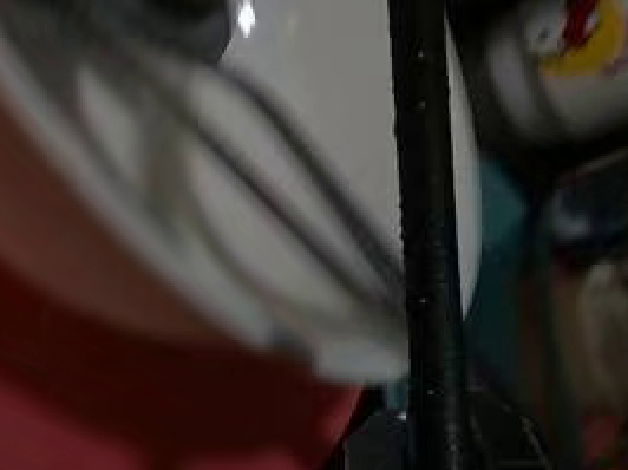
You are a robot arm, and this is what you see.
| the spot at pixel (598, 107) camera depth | 47.3cm |
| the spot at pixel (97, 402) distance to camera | 14.5cm |
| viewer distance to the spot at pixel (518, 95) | 47.7cm |
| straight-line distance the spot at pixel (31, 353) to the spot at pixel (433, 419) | 7.2cm |
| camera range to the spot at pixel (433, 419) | 8.8cm |
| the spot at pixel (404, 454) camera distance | 8.9cm |
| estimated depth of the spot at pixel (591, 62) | 46.7cm |
